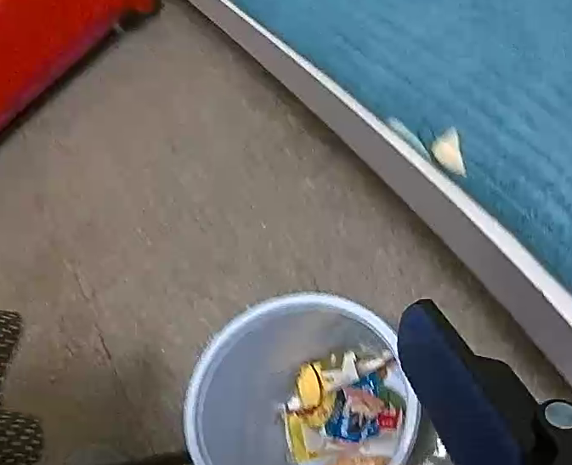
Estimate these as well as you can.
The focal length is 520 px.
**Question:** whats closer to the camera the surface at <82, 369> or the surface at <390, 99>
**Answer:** surface at <390, 99>

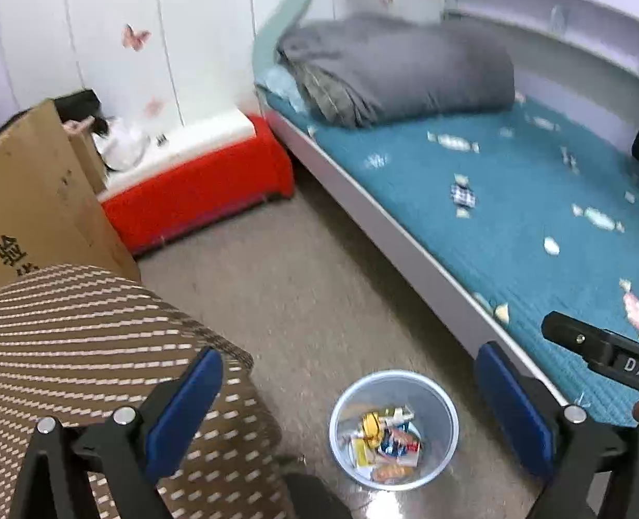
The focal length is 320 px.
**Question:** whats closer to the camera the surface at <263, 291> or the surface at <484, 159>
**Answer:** surface at <484, 159>

